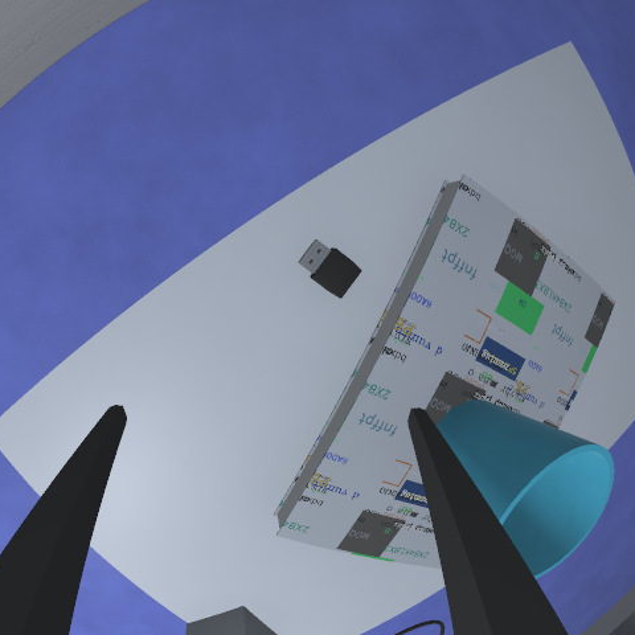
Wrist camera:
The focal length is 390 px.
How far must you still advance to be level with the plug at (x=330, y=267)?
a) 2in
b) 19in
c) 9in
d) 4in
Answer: d) 4in
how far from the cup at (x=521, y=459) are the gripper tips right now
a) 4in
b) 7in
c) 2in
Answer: a) 4in
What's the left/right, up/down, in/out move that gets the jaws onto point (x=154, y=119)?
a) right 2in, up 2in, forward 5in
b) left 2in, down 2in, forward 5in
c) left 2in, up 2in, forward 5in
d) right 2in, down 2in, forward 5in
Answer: c) left 2in, up 2in, forward 5in
